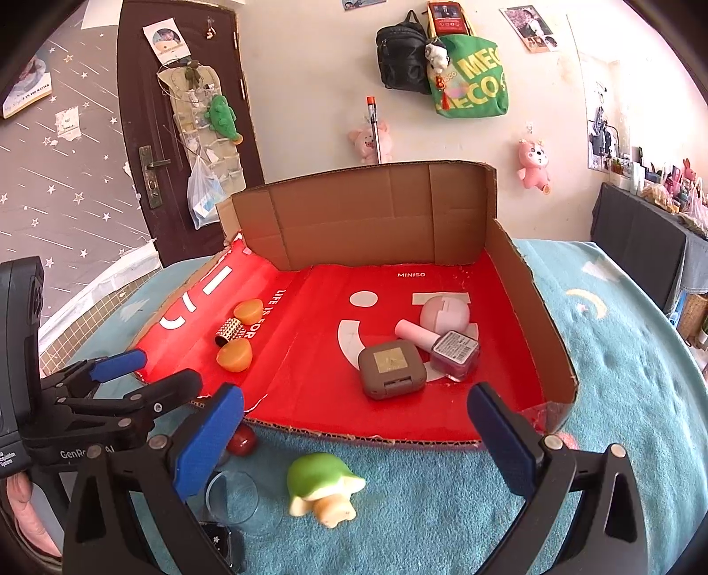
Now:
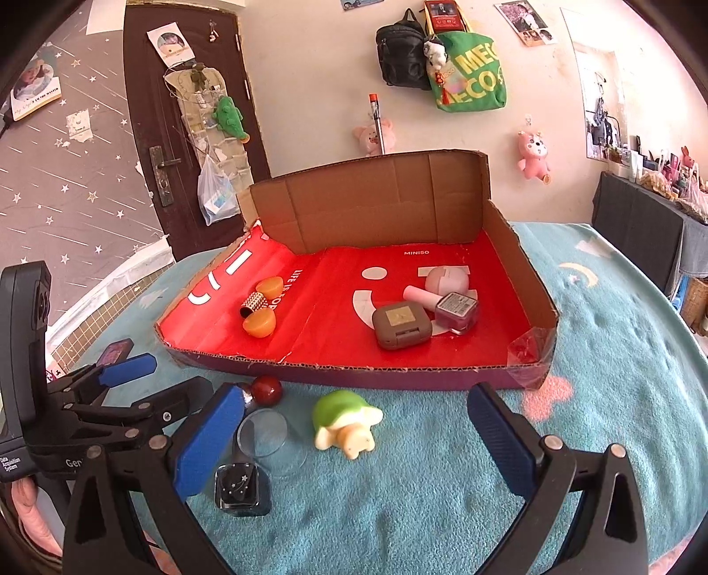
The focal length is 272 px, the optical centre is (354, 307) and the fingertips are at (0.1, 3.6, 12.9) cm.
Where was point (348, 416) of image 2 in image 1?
[326, 488]
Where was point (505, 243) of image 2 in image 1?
[513, 271]
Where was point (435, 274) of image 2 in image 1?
[432, 307]
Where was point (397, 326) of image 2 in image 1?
[385, 374]
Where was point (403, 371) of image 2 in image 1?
[390, 443]
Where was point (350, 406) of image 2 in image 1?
[328, 476]
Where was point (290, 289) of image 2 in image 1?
[271, 314]
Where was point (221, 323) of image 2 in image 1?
[195, 352]
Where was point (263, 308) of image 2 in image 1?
[239, 338]
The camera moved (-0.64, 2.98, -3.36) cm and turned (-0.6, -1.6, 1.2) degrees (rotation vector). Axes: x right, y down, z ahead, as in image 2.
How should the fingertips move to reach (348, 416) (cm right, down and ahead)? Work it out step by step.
Same point in image 1: (326, 488)
Lens distortion: too large to triangulate
Estimated depth ~ 15.6 cm
Right of the camera ~ -0.4 cm
Down from the camera ~ 6.7 cm
From the fingertips = (right, down, depth) - fingertips = (-0.4, 6.7, 15.6) - (0.1, 3.6, 12.9) = (-0.5, 3.1, 2.7) cm
Is that point where the fingertips would close? no
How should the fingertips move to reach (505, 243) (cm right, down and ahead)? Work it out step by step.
Same point in image 1: (513, 271)
Lens distortion: too large to triangulate
Estimated depth ~ 23.5 cm
Right of the camera ~ 15.0 cm
Down from the camera ~ -6.4 cm
From the fingertips = (right, down, depth) - fingertips = (15.0, -6.4, 23.5) - (0.1, 3.6, 12.9) = (14.9, -10.0, 10.6) cm
Is that point where the fingertips would close? no
